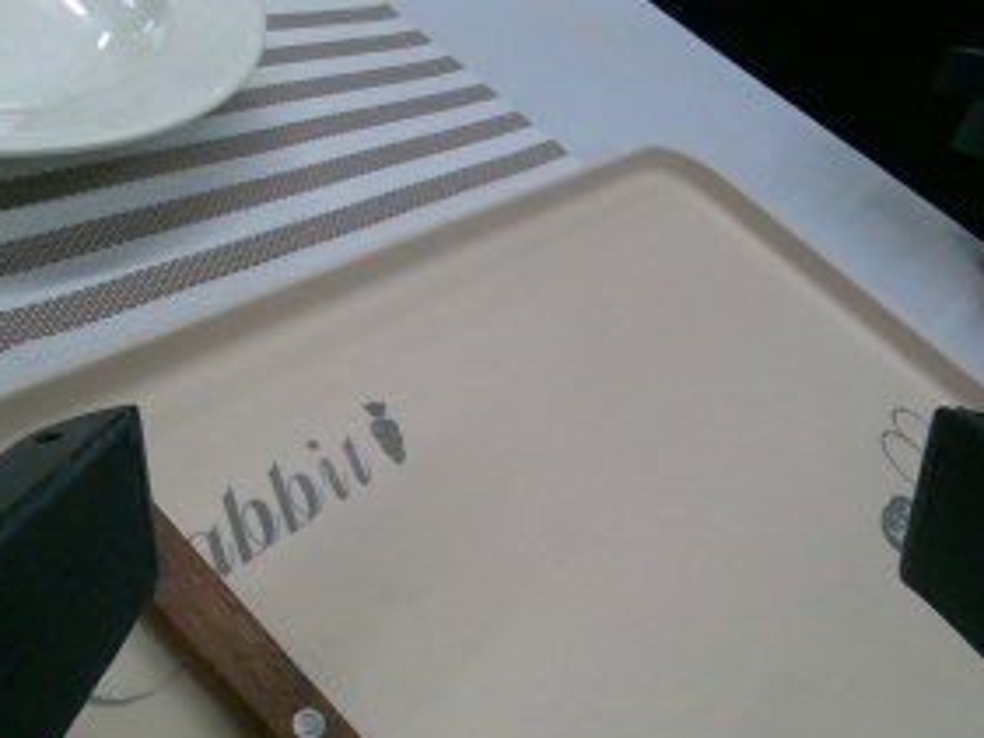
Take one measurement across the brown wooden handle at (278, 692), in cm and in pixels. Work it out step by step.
True span ≈ 1.4 cm
Edge pixels: (242, 725), (302, 672)
Span in pixels = sqrt((302 - 242)^2 + (725 - 672)^2) = 80 px
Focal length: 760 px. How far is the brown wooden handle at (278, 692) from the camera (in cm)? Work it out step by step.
Depth = focal length * true span / span in pixels = 760 * 1.4 / 80 = 13.3 cm
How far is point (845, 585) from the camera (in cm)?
23.5
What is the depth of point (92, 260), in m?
0.205
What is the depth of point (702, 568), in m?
0.217
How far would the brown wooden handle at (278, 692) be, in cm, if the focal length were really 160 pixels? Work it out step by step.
Depth = focal length * true span / span in pixels = 160 * 1.4 / 80 = 2.8 cm
